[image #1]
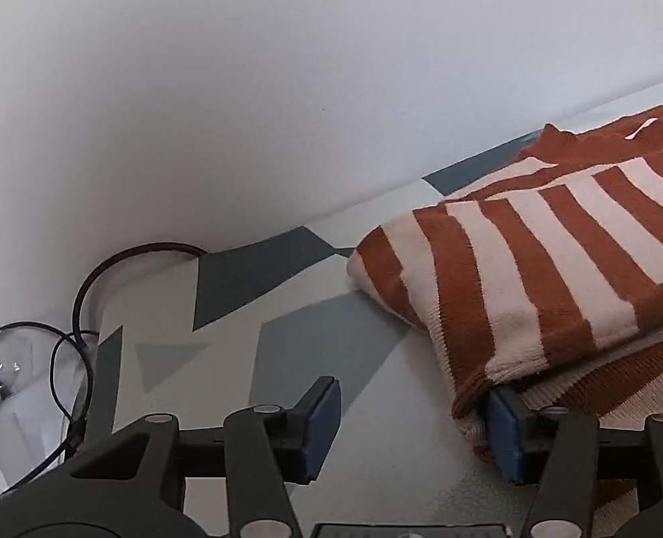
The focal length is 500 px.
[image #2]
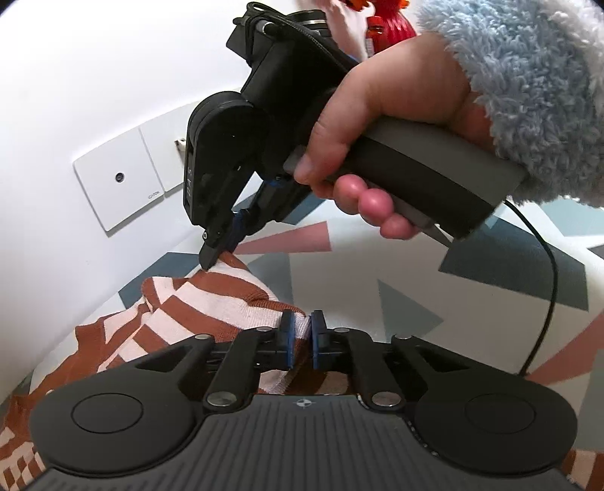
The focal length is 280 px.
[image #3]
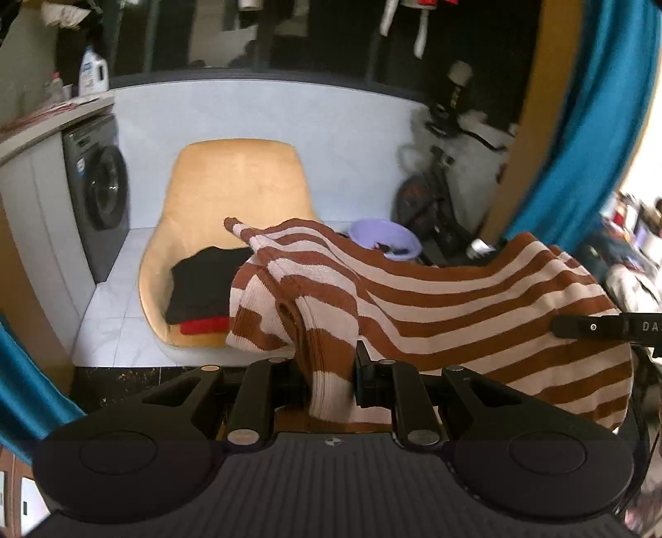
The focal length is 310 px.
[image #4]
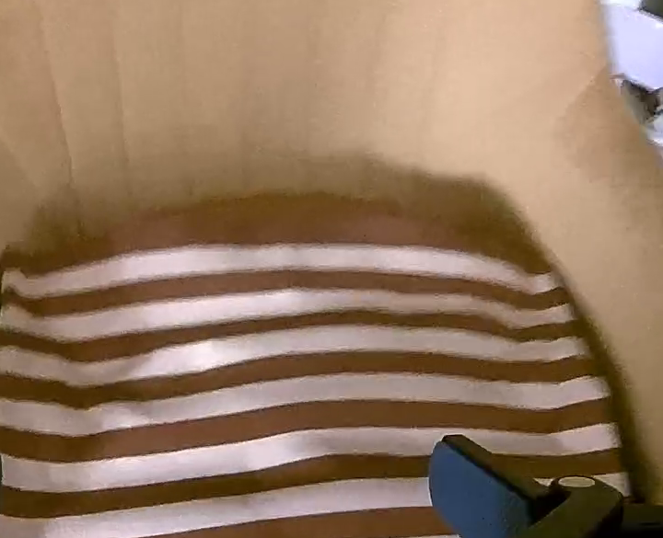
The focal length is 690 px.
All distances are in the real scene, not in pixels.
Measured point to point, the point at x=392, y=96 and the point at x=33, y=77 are 274 millimeters apart.
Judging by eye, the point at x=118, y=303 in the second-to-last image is 1216 millimeters from the camera.
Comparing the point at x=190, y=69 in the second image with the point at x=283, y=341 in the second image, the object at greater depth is the point at x=190, y=69 in the second image.
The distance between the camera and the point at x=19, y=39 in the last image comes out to 450 millimeters.
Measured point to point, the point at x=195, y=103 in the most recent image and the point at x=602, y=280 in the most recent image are 322 millimeters apart.
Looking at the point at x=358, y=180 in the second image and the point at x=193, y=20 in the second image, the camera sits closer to the point at x=358, y=180 in the second image.
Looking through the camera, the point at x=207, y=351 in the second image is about 85 millimeters away.
